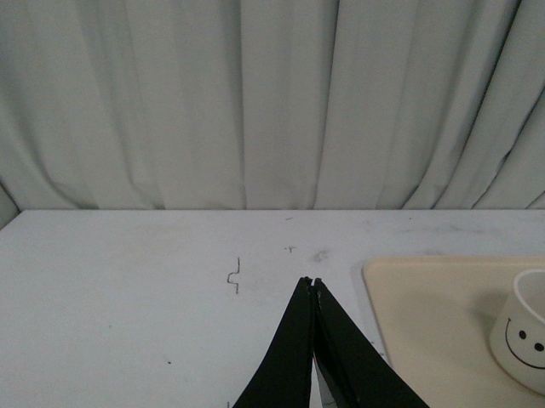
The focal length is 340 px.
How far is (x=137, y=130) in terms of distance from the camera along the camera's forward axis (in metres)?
0.513

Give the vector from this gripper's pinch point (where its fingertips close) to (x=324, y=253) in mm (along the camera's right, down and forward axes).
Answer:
(71, 46, 413)

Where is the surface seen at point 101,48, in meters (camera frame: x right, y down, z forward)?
(-0.224, -0.212, 0.442)

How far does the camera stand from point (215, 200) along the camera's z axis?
0.597 m

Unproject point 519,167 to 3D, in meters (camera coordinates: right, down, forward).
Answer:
(0.410, -0.070, 0.559)

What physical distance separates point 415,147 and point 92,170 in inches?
20.55

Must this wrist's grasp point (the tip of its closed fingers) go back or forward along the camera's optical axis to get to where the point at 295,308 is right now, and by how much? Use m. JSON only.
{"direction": "back", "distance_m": 0.019}

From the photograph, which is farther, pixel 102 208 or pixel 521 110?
pixel 102 208

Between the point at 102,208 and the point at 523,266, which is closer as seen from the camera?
the point at 523,266

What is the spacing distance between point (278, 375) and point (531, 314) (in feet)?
1.135

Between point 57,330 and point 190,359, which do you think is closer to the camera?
point 190,359

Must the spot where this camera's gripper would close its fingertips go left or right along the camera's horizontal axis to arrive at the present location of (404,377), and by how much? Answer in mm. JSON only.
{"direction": "right", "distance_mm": 125}

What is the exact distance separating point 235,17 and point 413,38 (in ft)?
0.757

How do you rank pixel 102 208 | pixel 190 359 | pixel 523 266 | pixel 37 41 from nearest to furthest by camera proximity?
1. pixel 190 359
2. pixel 37 41
3. pixel 523 266
4. pixel 102 208

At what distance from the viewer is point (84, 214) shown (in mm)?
607

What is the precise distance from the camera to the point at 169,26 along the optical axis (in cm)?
42.0

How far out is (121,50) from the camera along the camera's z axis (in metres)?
0.448

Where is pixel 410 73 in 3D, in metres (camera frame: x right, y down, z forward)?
(0.189, -0.186, 0.464)

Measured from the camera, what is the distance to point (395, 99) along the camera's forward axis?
0.477 meters

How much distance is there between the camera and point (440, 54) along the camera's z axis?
453 mm

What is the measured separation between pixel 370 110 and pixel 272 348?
46.9cm

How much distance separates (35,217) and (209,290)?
38.2 centimetres

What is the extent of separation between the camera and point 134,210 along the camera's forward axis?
24.30 inches

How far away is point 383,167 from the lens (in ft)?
1.809

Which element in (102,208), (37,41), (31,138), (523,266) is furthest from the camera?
(102,208)

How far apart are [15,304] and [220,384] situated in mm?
294

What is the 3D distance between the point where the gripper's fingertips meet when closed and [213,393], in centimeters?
28.3
